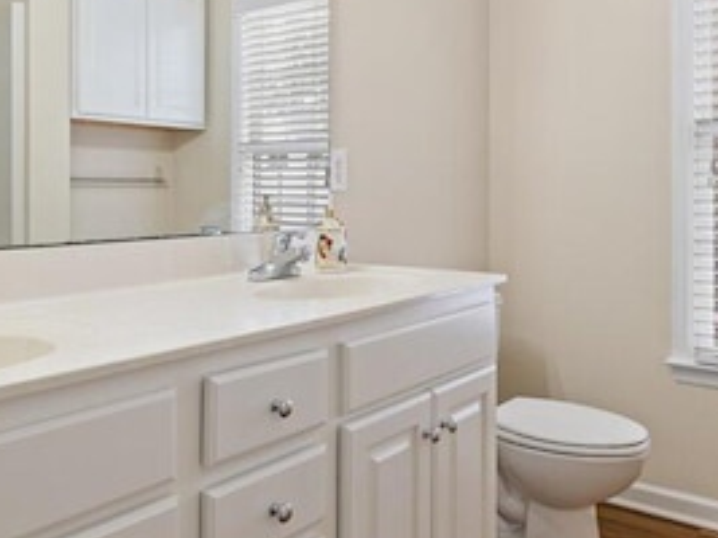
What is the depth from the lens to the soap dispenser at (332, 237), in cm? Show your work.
Edges: (329, 203), (325, 270)
Physical span across the view: about 18.5 cm
Span in pixels = sqrt((329 - 325)^2 + (270 - 203)^2) = 67 px
Focal length: about 730 px
Depth = focal length * physical span / span in pixels = 730 * 18.5 / 67 = 201.6 cm
